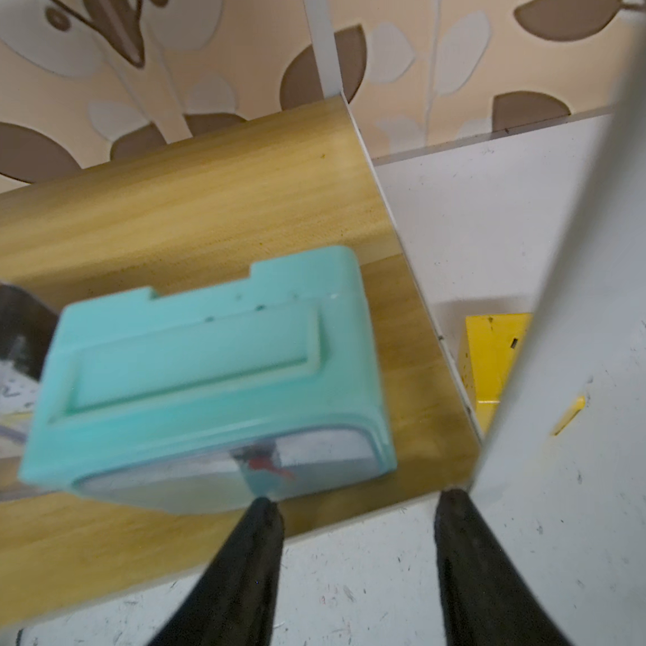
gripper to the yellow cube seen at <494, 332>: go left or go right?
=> right
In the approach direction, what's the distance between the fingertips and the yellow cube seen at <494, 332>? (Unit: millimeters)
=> 143
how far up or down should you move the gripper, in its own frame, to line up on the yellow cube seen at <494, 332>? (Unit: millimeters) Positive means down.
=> 34
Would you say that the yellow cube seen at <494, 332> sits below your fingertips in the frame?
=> no
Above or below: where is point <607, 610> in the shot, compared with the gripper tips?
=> below
